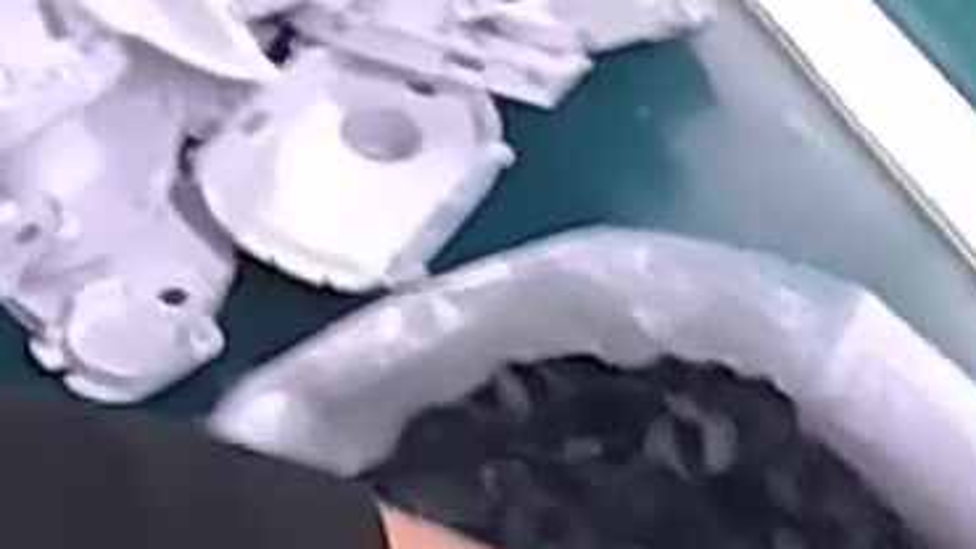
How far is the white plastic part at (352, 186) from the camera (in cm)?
53.2
